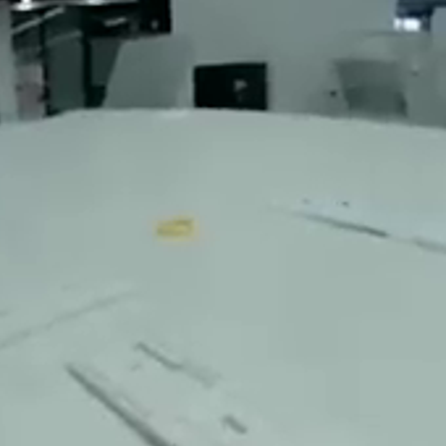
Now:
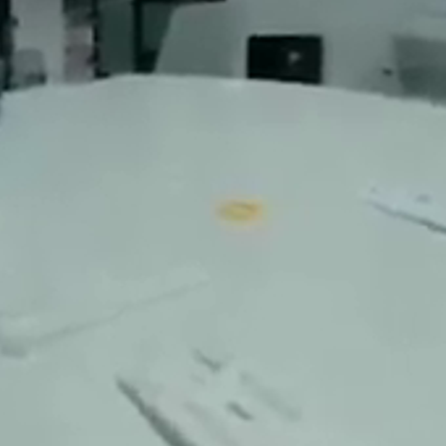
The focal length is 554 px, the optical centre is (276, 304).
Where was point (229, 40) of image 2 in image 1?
[176, 71]
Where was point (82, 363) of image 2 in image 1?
[37, 361]
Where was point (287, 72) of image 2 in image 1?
[233, 99]
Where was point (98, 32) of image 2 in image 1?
[47, 70]
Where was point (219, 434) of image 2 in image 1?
[155, 408]
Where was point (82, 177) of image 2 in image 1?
[35, 207]
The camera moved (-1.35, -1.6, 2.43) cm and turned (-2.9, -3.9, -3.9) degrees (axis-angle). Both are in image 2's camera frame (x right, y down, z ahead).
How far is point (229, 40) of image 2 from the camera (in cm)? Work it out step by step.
Same point in image 1: (176, 71)
Lens distortion: too large to triangulate
Depth ≈ 163.8 cm
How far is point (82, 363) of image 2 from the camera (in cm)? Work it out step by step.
Same point in image 1: (37, 361)
Lens distortion: too large to triangulate
Depth ≈ 20.1 cm
